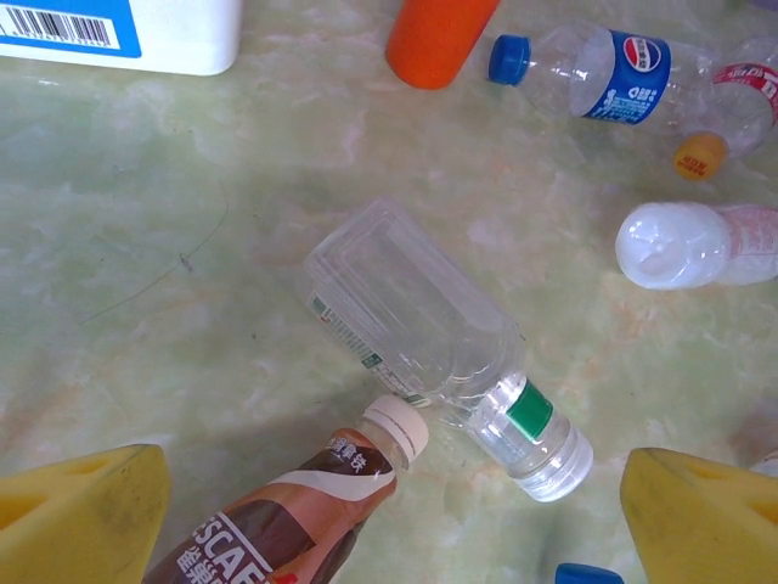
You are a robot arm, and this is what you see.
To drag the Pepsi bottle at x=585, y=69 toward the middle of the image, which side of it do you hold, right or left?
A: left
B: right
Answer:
A
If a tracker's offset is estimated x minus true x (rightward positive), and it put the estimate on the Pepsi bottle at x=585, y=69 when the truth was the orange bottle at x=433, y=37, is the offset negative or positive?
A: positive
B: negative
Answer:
A
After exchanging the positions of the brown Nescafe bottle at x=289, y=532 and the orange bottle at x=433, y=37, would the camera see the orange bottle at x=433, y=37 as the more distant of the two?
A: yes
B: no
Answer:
B
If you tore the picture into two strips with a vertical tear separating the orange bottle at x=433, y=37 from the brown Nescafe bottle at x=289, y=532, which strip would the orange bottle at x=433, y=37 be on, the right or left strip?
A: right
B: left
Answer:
A
